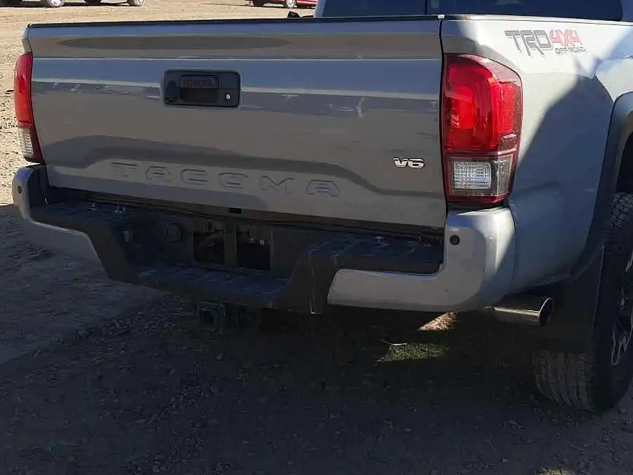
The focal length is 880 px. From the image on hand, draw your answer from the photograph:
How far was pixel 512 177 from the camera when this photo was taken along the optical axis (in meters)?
2.76

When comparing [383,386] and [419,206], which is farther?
[383,386]

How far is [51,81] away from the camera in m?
3.59

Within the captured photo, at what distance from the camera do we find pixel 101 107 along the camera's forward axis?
3466 millimetres

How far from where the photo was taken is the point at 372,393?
3.86 meters

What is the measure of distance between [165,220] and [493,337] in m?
1.84

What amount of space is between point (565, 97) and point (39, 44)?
210 cm

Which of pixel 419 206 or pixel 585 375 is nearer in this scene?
pixel 419 206

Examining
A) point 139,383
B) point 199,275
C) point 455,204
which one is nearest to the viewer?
point 455,204

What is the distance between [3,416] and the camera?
3.72m

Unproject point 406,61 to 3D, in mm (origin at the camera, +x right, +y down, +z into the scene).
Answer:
(283, -549, 2731)

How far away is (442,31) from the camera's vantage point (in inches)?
104

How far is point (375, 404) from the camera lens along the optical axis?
3.76 metres

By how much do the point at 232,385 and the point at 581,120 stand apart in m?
1.90

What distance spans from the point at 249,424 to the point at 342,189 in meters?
1.17

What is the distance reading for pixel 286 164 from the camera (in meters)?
3.06

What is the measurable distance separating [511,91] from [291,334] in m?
2.15

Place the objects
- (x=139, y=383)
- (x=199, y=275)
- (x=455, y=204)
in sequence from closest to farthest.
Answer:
(x=455, y=204) → (x=199, y=275) → (x=139, y=383)

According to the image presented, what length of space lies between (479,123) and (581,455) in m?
1.44

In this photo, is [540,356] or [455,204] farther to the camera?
[540,356]

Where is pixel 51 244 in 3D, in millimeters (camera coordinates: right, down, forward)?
(-1084, 26, 3697)

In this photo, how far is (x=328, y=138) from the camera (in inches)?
115

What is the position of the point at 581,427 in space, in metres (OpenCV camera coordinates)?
(1.06, 0.76, 3.55)
